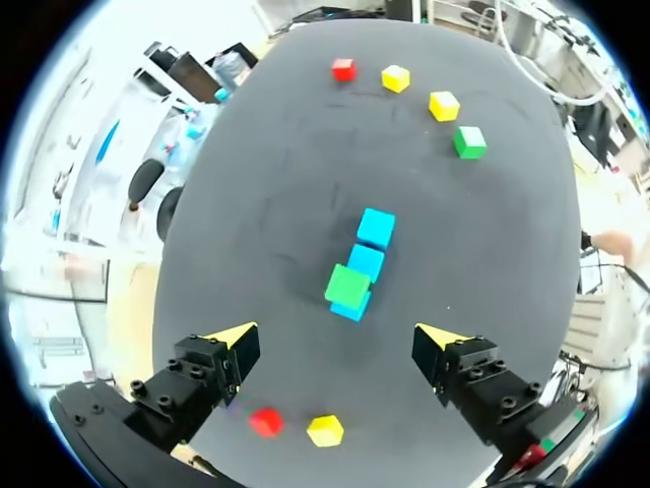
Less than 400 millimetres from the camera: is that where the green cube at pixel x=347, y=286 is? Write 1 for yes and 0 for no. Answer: 1
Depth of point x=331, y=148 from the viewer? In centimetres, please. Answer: Point x=331, y=148 sits about 25.8 centimetres away.
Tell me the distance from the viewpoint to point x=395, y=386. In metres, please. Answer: About 0.197 metres.
